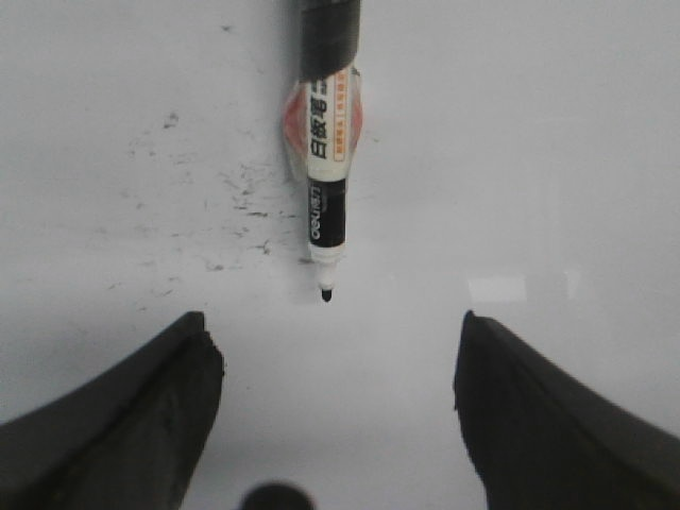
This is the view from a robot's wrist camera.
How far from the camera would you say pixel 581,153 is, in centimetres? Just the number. 21.4
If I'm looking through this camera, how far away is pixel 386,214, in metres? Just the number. 0.224
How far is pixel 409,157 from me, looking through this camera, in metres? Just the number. 0.212
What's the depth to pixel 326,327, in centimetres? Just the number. 25.4
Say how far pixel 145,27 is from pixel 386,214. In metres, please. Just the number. 0.116
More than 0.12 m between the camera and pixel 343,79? yes
